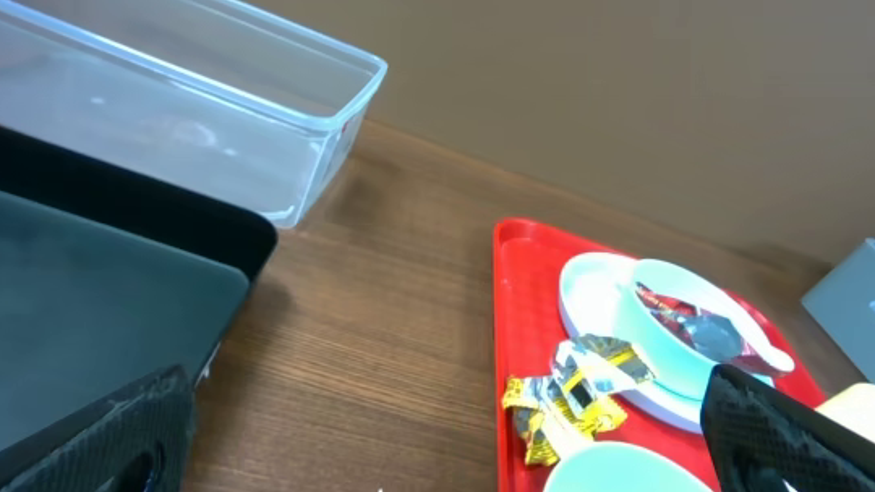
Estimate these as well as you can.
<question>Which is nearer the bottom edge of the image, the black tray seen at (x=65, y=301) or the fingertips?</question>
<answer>the fingertips</answer>
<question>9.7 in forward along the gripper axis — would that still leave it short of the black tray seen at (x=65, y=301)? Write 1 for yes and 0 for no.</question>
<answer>0</answer>
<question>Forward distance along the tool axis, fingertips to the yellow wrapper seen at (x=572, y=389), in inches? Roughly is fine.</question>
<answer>6 in</answer>
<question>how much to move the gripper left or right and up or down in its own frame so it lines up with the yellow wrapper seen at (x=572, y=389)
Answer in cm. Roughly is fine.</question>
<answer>right by 7 cm, down by 16 cm</answer>
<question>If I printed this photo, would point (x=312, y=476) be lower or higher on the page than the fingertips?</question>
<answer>lower</answer>
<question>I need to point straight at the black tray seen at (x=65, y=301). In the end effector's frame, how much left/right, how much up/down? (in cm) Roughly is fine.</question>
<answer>left by 20 cm, down by 9 cm</answer>
